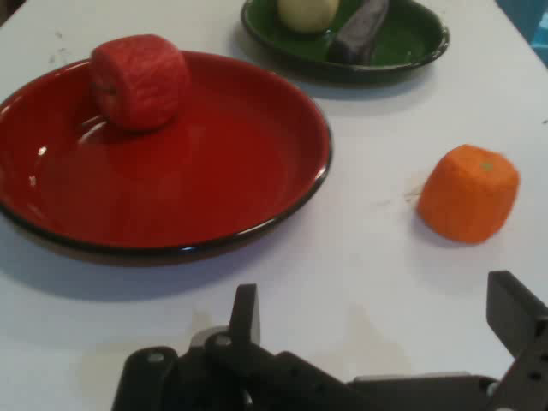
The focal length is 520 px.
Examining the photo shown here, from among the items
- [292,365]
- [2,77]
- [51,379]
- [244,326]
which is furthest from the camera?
[2,77]

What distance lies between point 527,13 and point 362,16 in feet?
2.71

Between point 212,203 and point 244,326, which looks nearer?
point 244,326

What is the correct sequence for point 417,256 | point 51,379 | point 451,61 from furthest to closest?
point 451,61 > point 417,256 > point 51,379

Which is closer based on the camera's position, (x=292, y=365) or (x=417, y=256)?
(x=292, y=365)

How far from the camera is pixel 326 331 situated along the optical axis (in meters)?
0.30

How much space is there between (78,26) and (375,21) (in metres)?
0.31

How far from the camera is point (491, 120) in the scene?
0.49 metres

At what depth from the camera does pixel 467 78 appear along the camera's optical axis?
54.9cm

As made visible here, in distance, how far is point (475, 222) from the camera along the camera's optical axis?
1.152 ft

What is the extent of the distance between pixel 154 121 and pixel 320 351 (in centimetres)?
22.9

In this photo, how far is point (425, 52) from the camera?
21.33 inches

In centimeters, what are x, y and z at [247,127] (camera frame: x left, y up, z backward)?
(2.4, 6.5, -43.4)

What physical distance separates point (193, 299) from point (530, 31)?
46.86 inches

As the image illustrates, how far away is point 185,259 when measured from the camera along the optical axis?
295mm

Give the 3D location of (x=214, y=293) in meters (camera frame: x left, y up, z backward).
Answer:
(0.037, -0.054, -0.317)

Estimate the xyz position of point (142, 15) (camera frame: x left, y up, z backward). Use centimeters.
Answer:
(14.7, 21.1, -58.1)

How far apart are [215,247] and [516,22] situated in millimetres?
1157

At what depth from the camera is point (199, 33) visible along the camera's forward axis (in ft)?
1.85

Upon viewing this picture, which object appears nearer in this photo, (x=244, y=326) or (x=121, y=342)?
(x=244, y=326)

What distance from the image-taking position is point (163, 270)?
326mm

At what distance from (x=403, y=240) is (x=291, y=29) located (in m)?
0.32

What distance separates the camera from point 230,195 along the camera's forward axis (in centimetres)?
37.6
